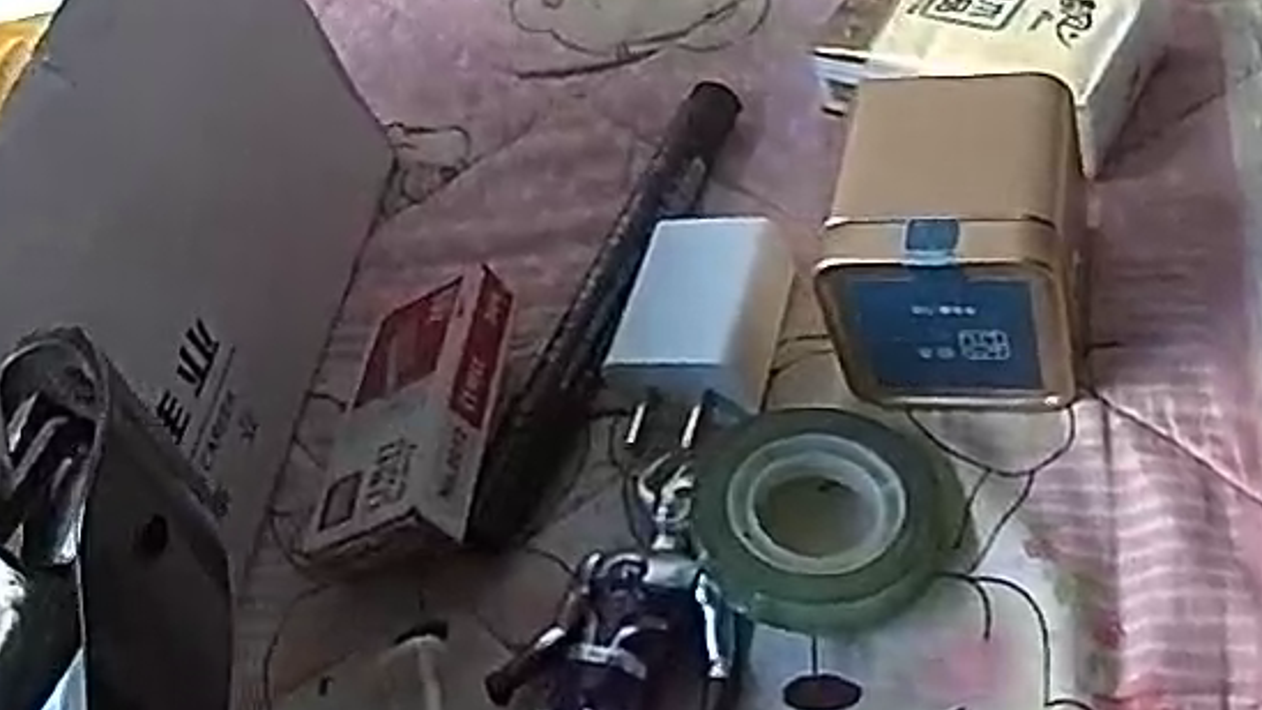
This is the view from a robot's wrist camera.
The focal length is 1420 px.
In this photo, the way the tape roll must go, left or right, to reach the box at x=434, y=365 is left.
Looking at the image, the box at x=434, y=365 is positioned relative to the tape roll in this vertical direction: up.
